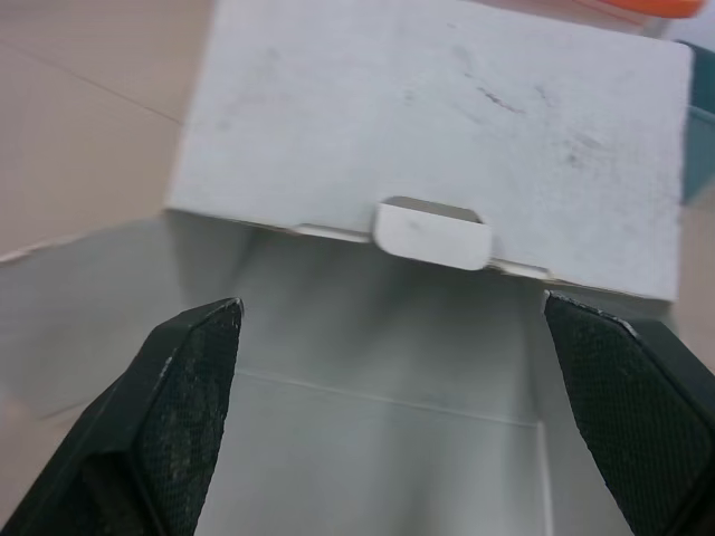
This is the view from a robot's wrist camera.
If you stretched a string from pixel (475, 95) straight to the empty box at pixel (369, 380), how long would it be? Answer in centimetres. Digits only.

13.6

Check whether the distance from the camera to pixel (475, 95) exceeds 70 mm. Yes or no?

yes

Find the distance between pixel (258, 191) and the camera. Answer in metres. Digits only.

0.125

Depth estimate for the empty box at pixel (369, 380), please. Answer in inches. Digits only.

8.4

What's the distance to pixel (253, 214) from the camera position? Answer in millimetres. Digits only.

123

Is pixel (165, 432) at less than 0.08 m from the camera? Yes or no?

yes

